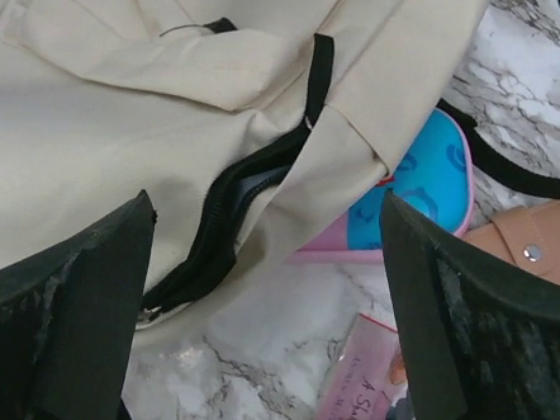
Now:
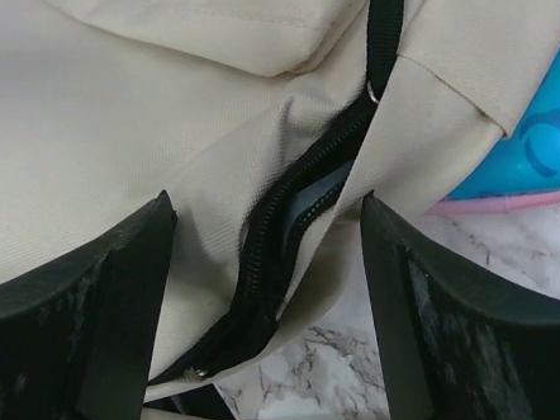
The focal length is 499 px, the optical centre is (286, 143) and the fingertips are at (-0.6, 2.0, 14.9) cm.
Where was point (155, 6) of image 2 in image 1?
[144, 67]
